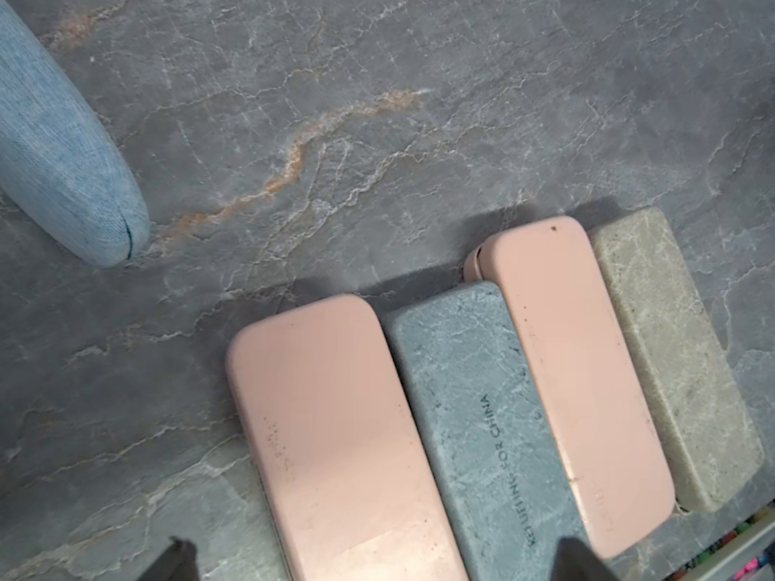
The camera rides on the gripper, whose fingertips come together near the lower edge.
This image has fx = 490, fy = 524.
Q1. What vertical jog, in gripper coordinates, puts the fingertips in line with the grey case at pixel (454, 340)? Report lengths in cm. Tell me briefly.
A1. Shift 3.4 centimeters down.

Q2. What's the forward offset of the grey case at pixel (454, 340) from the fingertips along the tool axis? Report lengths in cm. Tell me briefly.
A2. I'd say 13.1 centimeters.

